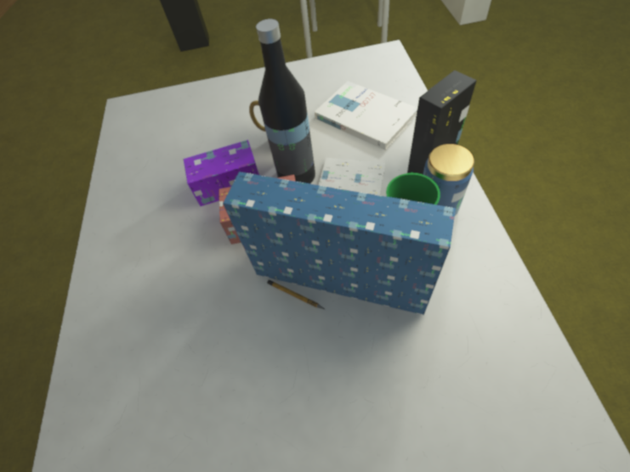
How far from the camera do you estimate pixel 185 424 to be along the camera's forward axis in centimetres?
53.4

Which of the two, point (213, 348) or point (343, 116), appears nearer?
point (213, 348)

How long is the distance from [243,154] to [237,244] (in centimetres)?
16.9

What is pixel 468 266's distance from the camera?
62.5 cm

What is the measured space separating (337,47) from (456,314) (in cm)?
196.6

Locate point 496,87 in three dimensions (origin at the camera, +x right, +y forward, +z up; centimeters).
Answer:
(86.1, 184.7, 71.1)

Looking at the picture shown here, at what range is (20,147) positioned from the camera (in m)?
1.95

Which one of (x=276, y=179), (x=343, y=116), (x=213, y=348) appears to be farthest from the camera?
(x=343, y=116)

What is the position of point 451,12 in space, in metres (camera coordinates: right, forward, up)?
(0.780, 2.217, 1.287)

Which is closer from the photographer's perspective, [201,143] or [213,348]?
[213,348]

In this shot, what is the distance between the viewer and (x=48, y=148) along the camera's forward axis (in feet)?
6.30

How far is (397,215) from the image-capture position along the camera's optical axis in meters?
0.45

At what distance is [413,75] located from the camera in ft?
2.95

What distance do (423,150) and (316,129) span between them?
0.27 metres

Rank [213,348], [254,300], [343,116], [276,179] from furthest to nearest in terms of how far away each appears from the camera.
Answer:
[343,116] > [254,300] > [213,348] > [276,179]

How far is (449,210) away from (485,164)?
130.4 centimetres

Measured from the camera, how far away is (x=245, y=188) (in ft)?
1.62

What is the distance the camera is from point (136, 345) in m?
0.60

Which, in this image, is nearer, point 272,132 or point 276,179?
point 276,179

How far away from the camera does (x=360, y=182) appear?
2.385ft

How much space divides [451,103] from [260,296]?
0.42 m

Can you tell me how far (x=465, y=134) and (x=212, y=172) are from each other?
1.35 m

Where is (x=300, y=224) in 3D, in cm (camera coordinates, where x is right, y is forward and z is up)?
(-1.8, 47.1, 1.4)
